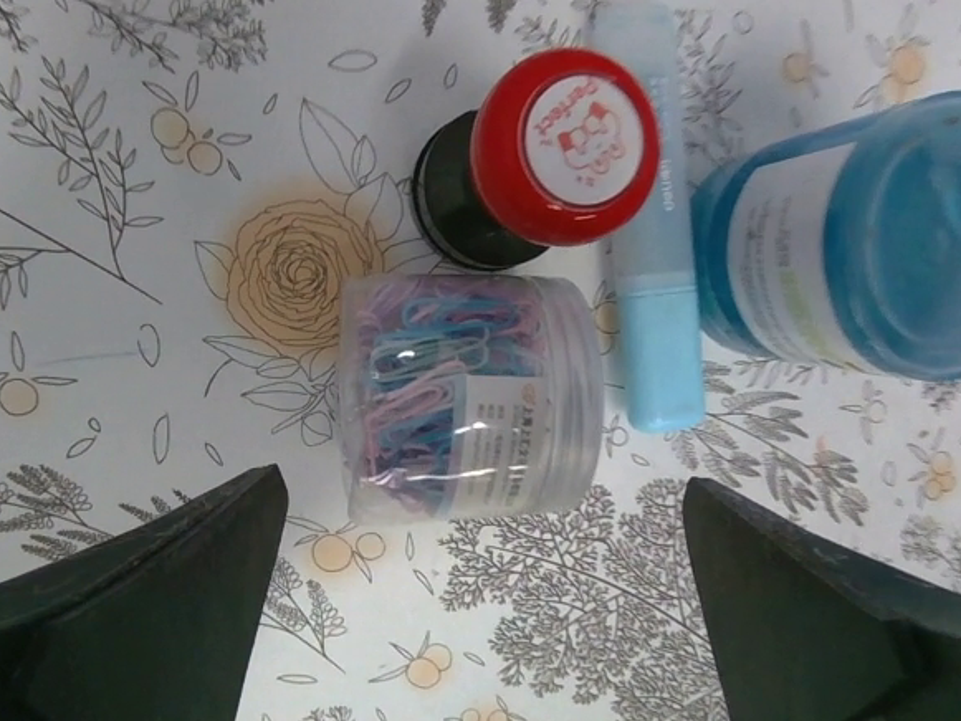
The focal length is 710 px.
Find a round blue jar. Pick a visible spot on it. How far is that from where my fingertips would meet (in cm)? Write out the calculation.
Where the fingertips would meet: at (477, 494), depth: about 14.9 cm
Round blue jar: at (880, 227), depth: about 15.2 cm
Forward = object depth - fingertip depth = 15.2 - 14.9 = 0.3 cm
Right of the fingertips: about 8.7 cm
Down from the fingertips: about -5.7 cm
Total distance = sqrt(forward^2 + right^2 + down^2) = sqrt(0.3^2 + 8.7^2 + (-5.7)^2) = 10.4 cm
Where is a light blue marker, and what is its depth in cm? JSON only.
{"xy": [667, 414], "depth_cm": 20.3}
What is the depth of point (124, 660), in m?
0.087
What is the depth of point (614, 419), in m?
0.219
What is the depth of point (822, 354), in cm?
17.5
